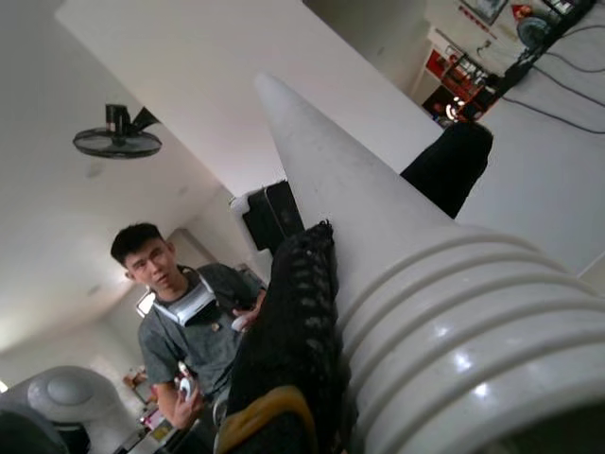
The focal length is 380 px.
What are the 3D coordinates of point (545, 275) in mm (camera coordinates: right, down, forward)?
(50, 11, 78)

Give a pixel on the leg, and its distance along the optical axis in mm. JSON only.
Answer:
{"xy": [454, 351], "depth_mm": 68}

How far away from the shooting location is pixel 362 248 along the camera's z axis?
0.083 metres

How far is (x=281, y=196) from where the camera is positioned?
0.202 meters

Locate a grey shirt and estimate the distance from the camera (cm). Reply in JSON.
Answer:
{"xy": [194, 326], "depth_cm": 128.1}

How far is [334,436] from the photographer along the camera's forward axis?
70mm

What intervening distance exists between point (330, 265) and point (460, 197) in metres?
0.061

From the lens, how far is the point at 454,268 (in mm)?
76

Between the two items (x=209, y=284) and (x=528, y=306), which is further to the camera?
(x=209, y=284)

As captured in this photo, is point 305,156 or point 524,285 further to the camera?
point 305,156

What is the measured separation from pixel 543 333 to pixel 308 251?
46mm

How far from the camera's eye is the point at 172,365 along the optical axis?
1.312 metres

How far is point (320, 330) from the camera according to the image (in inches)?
2.79

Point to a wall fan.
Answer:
(118,141)

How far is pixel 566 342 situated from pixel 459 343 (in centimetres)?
1.7

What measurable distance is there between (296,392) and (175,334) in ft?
4.399

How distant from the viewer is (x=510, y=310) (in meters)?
0.070

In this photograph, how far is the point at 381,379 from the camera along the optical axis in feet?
0.234

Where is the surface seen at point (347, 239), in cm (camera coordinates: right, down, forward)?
(1.1, 0.4, 9.2)
